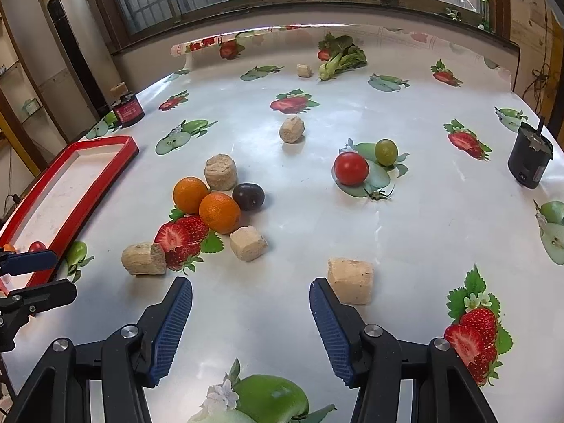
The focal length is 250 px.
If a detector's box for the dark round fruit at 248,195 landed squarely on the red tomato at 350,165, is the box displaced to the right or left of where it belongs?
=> Right
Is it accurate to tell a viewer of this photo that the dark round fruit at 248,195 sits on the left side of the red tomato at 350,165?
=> Yes
